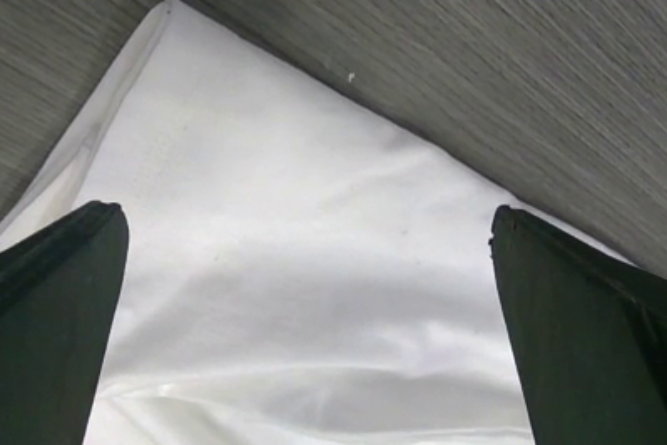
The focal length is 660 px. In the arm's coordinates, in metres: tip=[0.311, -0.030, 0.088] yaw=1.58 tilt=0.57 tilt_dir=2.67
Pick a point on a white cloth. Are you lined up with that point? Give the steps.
White cloth: pixel (311, 378)
Going straight down, the gripper lands at: (253, 127)
Gap right in the picture ≈ 0.022 m
Gap up in the picture ≈ -0.114 m
Picture right, in the arm's axes = (cos(yaw), sin(yaw)) = (cos(1.58), sin(1.58)) = (-0.009, 1.000)
Picture up, in the arm's axes = (-sin(yaw), cos(yaw)) = (-1.000, -0.009)
Move = gap right × picture right + gap up × picture up = 0.022 × (-0.009, 1.000) + (-0.114) × (-1.000, -0.009) = (0.114, 0.023) m
Goal = tip + move = (0.311, -0.030) + (0.114, 0.023) = (0.425, -0.007) m
Distance to move = √(0.114² + 0.023²) = 0.116 m
Lined up (within 0.02 m)? 0.116 ≥ 0.02, so no
